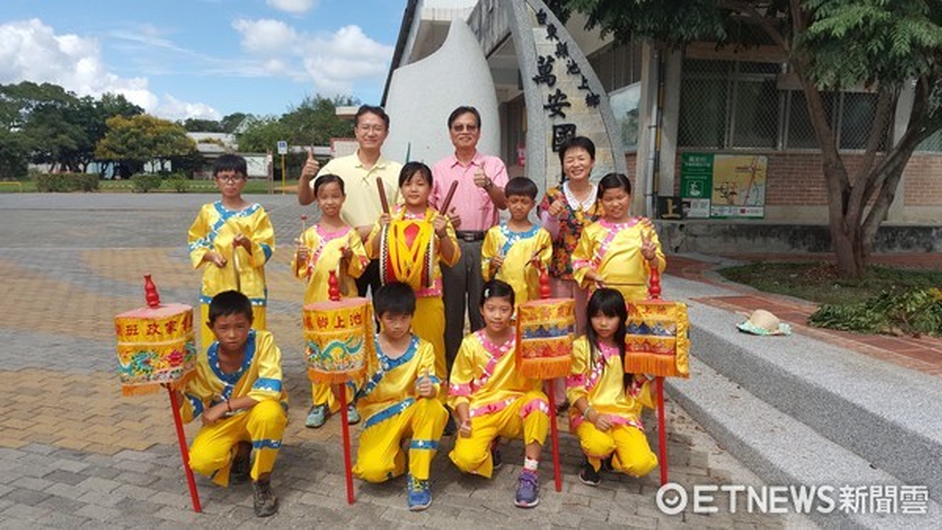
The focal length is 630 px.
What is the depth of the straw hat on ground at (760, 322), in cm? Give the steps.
Edges: (736, 325), (790, 325)
True size ~ 38.9 cm
Size in pixels = 790 - 736 = 54 px
Depth = focal length * true size / size in pixels = 630 * 38.9 / 54 = 453.8 cm
